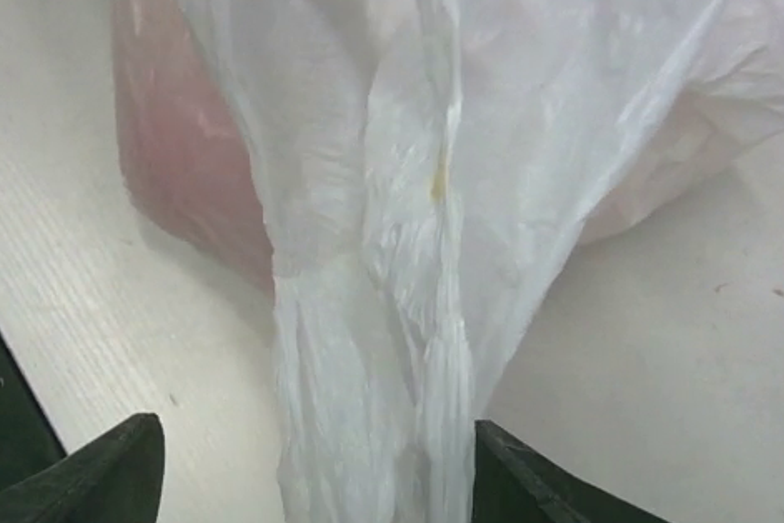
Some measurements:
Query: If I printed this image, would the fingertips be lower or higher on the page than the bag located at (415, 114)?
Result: lower
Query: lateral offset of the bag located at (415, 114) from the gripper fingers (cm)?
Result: 2.4 centimetres right
